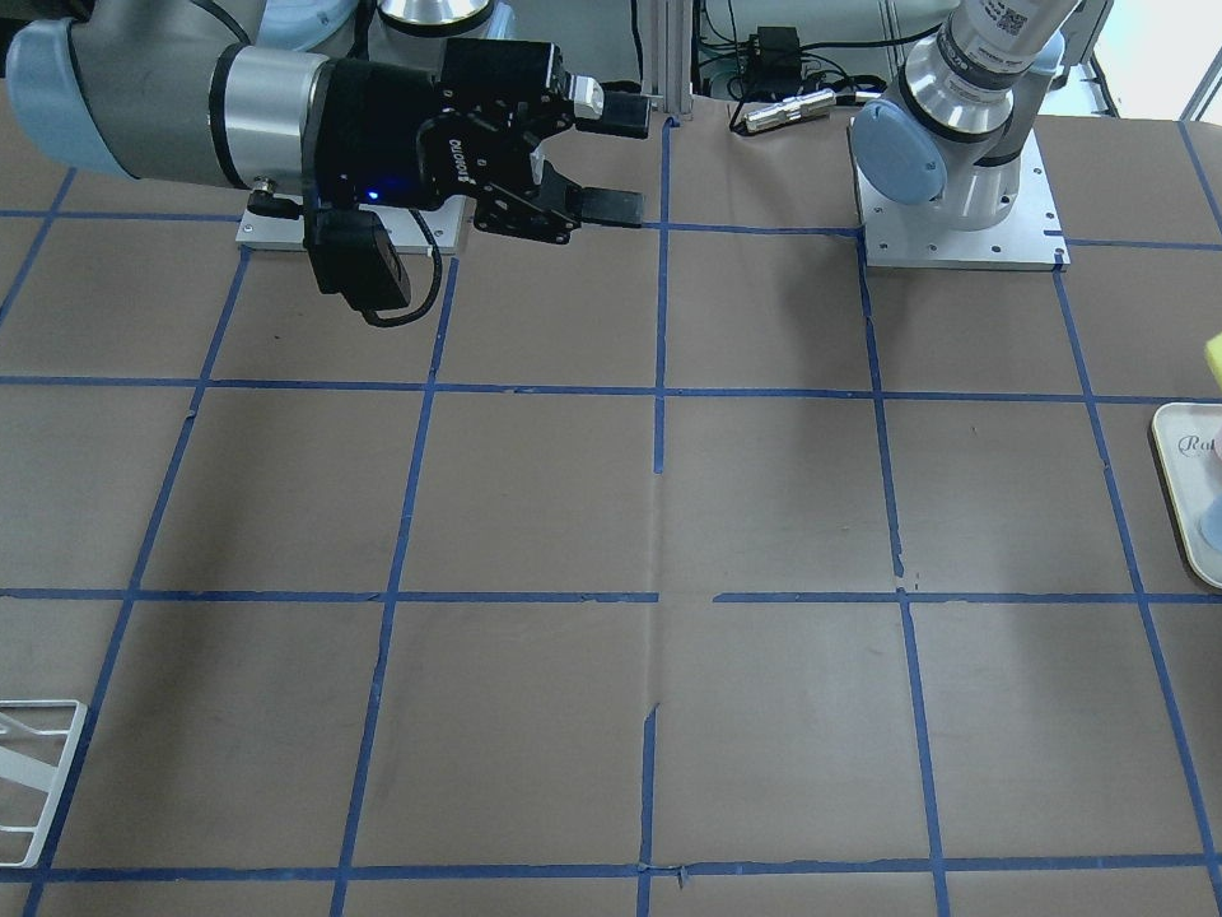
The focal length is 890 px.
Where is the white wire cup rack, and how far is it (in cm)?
(50, 777), 73.9 cm
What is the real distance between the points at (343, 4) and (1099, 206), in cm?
91.2
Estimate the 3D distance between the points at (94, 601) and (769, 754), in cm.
64.2
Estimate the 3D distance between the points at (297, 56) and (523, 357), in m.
0.530
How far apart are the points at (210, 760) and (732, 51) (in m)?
2.005
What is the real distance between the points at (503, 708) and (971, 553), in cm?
47.6
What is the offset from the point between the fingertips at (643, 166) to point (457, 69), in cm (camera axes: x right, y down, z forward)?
-8.3, -2.2, -7.6
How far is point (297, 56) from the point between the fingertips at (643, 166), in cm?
18.7
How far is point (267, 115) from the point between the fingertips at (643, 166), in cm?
19.5
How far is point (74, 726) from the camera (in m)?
0.766
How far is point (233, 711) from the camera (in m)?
0.779
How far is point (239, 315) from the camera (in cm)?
99.3
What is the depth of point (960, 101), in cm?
83.9
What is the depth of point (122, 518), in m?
0.865
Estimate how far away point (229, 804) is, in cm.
74.4
